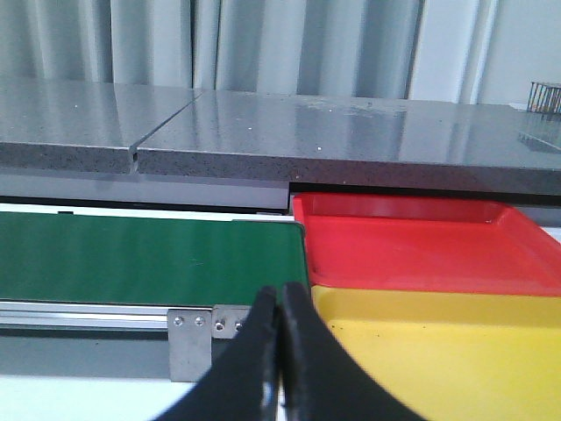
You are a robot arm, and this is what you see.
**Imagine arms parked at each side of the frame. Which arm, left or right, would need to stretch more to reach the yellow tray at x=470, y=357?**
left

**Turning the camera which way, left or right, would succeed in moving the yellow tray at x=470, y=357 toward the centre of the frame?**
right

